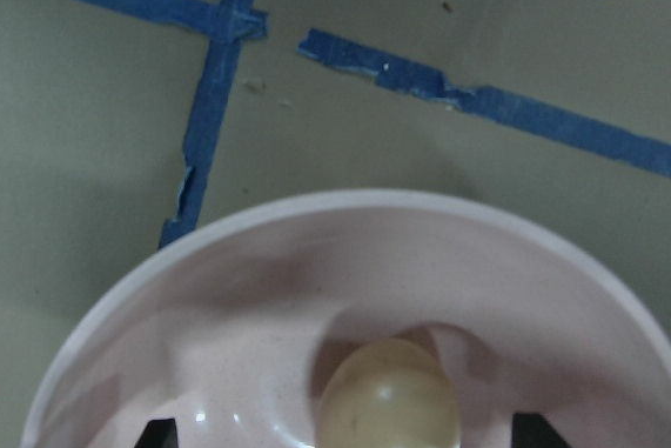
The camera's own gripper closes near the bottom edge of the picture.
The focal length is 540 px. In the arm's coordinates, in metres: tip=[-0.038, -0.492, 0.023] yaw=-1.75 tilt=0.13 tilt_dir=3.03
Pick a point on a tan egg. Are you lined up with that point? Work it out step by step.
Tan egg: at (389, 427)
Where the gripper would land: (340, 431)
Error right in the image ≈ 0.012 m
Error up in the image ≈ 0.008 m
Image right, in the arm's axes = (cos(yaw), sin(yaw)) = (cos(-1.75), sin(-1.75)) = (-0.178, -0.984)
Image up, in the arm's axes = (-sin(yaw), cos(yaw)) = (0.984, -0.178)
Move = error right × image right + error up × image up = 0.012 × (-0.178, -0.984) + 0.008 × (0.984, -0.178) = (0.006, -0.013) m
Target = tip + move = (-0.038, -0.492) + (0.006, -0.013) = (-0.032, -0.505) m
Length of the move = √(0.006² + (-0.013)²) = 0.014 m
Lined up (within 0.02 m)? 0.014 < 0.02, so yes
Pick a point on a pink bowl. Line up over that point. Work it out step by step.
Pink bowl: at (212, 303)
Where the gripper would land: (340, 431)
Error right in the image ≈ -0.038 m
Error up in the image ≈ 0.036 m
Image right, in the arm's axes = (cos(yaw), sin(yaw)) = (cos(-1.75), sin(-1.75)) = (-0.178, -0.984)
Image up, in the arm's axes = (-sin(yaw), cos(yaw)) = (0.984, -0.178)
Move = error right × image right + error up × image up = -0.038 × (-0.178, -0.984) + 0.036 × (0.984, -0.178) = (0.042, 0.031) m
Target = tip + move = (-0.038, -0.492) + (0.042, 0.031) = (0.004, -0.461) m
Length of the move = √(0.042² + 0.031²) = 0.052 m
Lined up before the move (within 0.02 m)? 0.052 ≥ 0.02, so no
